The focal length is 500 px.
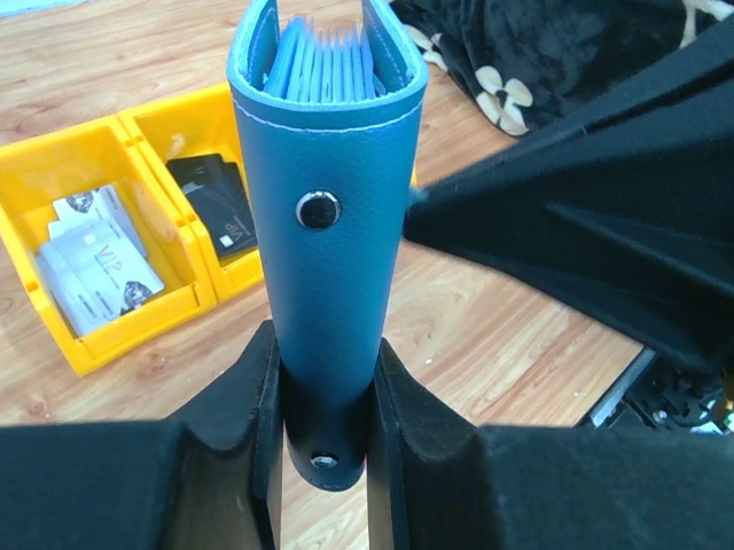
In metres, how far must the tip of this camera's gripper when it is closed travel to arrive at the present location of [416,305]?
0.365

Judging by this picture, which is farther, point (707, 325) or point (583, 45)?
point (583, 45)

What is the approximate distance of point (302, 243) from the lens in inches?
3.13

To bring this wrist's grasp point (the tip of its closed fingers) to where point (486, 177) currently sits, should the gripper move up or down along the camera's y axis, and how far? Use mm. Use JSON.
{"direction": "up", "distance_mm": 43}

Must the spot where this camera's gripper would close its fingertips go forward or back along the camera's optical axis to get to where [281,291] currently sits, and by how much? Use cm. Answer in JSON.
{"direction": "back", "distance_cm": 5.9}

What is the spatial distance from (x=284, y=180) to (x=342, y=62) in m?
0.026

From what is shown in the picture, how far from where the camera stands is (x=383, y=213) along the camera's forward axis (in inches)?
3.10

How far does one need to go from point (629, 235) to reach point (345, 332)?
0.218 feet

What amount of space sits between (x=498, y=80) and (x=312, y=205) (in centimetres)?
66.1

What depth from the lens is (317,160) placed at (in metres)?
0.069

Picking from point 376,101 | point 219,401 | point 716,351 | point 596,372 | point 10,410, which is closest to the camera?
point 376,101

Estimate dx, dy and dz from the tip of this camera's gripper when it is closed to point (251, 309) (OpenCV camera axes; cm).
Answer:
(-9.6, 1.2, 30.0)

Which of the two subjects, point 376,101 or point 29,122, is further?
point 29,122

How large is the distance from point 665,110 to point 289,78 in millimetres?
74

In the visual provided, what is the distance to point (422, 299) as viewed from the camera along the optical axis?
51.5 cm

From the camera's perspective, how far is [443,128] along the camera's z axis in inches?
25.51

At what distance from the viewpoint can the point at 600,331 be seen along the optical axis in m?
0.571

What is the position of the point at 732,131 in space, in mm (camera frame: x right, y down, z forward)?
(63, -25, 90)

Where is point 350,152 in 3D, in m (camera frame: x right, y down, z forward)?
(-0.002, -0.017, 0.068)

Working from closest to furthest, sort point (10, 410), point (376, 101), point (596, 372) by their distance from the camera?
1. point (376, 101)
2. point (10, 410)
3. point (596, 372)

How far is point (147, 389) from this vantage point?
1.274 feet

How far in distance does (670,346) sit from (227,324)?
1.217 ft

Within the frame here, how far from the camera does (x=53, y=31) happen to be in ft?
1.719

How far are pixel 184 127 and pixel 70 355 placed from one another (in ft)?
0.778

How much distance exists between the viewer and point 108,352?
0.362 m

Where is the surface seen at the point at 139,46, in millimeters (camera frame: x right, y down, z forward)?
(-262, -263, 553)
